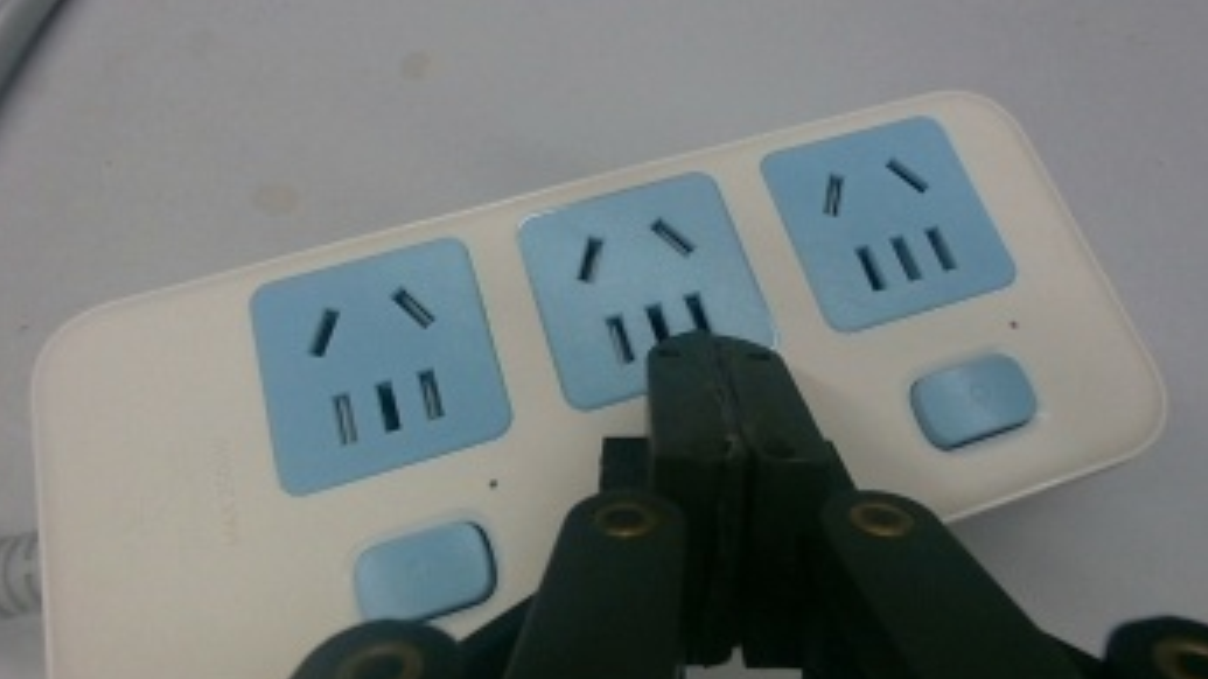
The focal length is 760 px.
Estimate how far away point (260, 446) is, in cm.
10.9
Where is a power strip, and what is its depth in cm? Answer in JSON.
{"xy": [327, 418], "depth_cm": 11.1}
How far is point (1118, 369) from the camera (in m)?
0.119
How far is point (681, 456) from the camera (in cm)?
7.7
